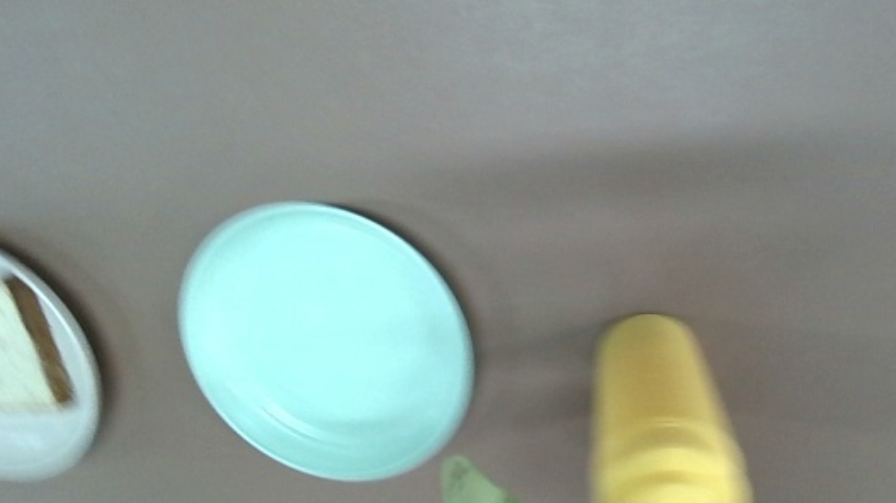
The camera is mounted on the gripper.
Q1. I want to know how far the yellow squeeze bottle at pixel column 670, row 480 is from the camera. Give it in millimetres. Roughly is fine. Reply in plain English.
A1. The camera is separated from the yellow squeeze bottle at pixel column 670, row 480 by 271 mm.

Q2. What's the 3D distance the yellow squeeze bottle at pixel column 670, row 480 to the blue plate at pixel column 327, row 340, in millimetres? Roughly is fine. Reply in plain English.
A2. The Euclidean distance from the yellow squeeze bottle at pixel column 670, row 480 to the blue plate at pixel column 327, row 340 measures 280 mm.

Q3. Determine whether the blue plate at pixel column 327, row 340 is narrower than 85 mm. Yes or no?
A3. no

